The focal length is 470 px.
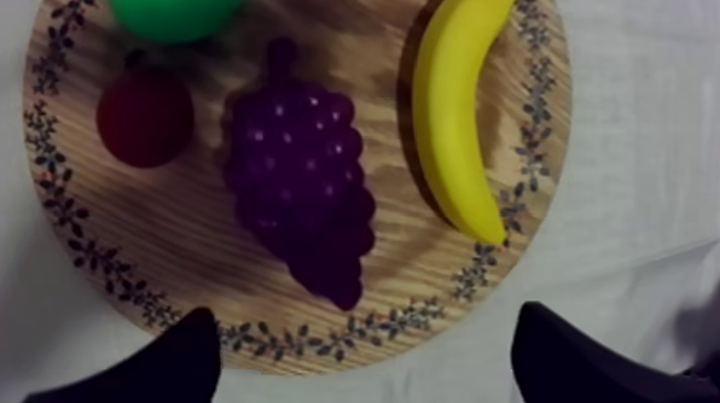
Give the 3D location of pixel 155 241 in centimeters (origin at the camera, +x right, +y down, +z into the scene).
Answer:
(-11.6, 2.3, 24.8)

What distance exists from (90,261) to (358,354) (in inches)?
6.77

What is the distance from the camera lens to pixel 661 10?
27.9cm

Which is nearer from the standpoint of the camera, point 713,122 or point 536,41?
point 536,41

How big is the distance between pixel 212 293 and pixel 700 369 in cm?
46.4

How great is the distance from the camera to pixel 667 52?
28.6 centimetres

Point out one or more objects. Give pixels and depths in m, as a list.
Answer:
- red fruit (145, 115): 0.194 m
- banana (465, 103): 0.228 m
- grapes (301, 188): 0.208 m
- board (193, 243): 0.255 m
- pear (175, 6): 0.178 m

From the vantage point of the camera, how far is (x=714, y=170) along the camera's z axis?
318mm

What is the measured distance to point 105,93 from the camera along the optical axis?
195mm

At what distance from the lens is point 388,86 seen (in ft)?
0.84

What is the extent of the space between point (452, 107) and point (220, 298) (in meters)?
0.17

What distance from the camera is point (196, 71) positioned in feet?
0.77

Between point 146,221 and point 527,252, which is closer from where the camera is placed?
point 146,221

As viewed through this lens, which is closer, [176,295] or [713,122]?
[176,295]

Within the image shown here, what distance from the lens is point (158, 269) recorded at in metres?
0.25

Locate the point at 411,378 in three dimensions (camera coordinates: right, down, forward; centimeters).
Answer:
(3.5, 12.0, 30.2)

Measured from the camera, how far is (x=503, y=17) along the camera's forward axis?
0.23 m

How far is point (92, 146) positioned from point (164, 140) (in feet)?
0.21
